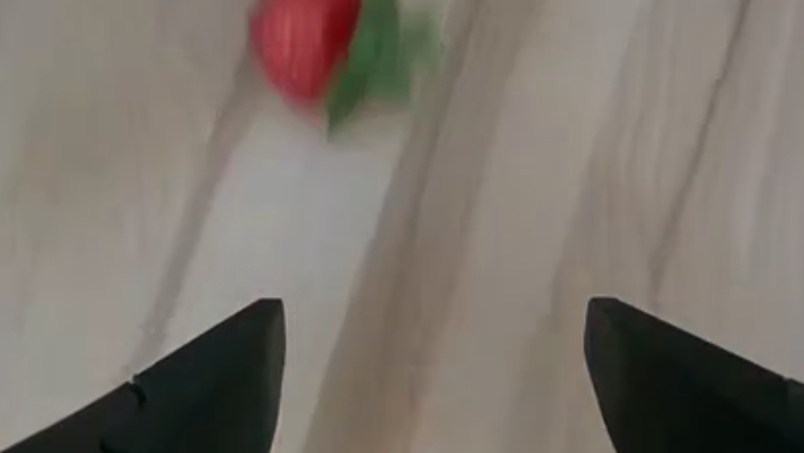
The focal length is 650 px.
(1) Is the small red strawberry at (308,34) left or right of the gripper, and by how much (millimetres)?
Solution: left by 27 millimeters
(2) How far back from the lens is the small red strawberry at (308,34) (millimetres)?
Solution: 148 millimeters
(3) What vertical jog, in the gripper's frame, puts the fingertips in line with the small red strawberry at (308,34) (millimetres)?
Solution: up by 45 millimeters
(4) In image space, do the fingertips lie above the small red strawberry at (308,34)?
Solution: no
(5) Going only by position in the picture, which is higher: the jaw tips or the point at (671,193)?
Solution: the point at (671,193)
